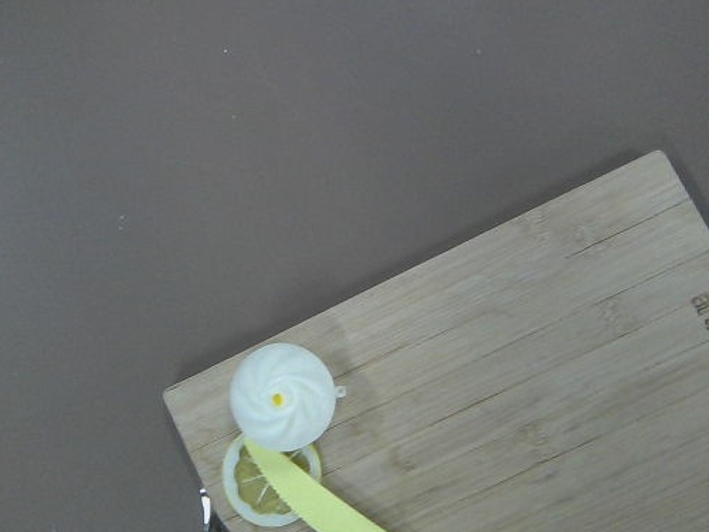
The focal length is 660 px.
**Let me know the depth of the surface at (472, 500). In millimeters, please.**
I'd say 383 mm.

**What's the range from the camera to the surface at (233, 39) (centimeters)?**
It's 42.6 cm away.

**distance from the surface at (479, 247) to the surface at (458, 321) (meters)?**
Looks like 0.045 m.

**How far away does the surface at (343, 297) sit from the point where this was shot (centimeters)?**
Looks like 40.9 cm.

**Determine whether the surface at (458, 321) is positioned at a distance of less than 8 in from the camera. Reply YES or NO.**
NO.

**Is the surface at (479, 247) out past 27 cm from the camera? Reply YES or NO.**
YES.

